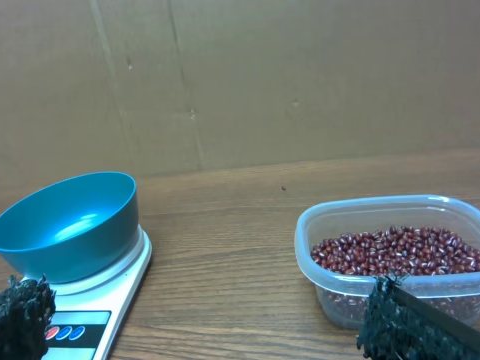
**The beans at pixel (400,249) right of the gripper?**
Yes

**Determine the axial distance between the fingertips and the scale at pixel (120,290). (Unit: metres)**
0.194 m

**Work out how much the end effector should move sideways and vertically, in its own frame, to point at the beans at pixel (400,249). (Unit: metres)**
Right 0.175 m / down 0.115 m

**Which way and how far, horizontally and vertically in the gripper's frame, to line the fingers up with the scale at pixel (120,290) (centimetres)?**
Left 10.0 cm / down 18.3 cm

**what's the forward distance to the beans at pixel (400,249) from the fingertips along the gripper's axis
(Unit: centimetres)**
17.7 cm

